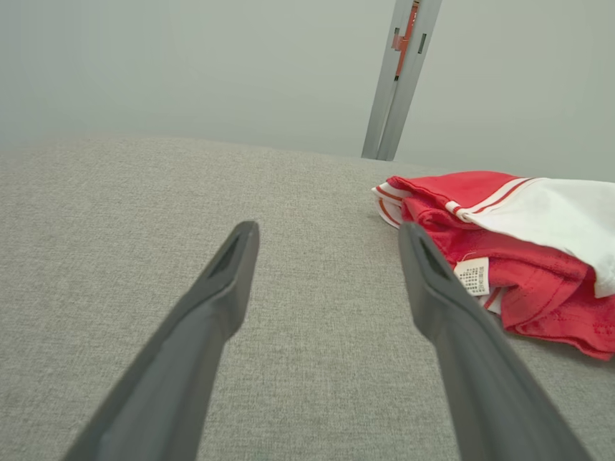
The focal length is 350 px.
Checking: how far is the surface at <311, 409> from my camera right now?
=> 7.4 inches
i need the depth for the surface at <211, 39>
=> 23.9 inches
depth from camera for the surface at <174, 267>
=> 9.8 inches
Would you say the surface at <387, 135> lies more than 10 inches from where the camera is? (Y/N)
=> Y
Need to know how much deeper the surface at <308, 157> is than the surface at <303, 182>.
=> 2.7 inches
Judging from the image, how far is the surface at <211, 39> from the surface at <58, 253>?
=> 19.9 inches
